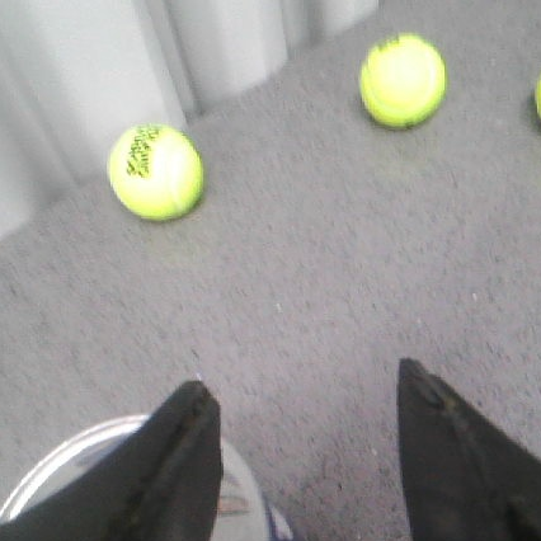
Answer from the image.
width check, the Wilson tennis ball at (155,164) vs 0.1 meters: is it wider
(yes/no)
No
How far back from the lens is the Wilson tennis ball at (155,164)?
Around 0.456 meters.
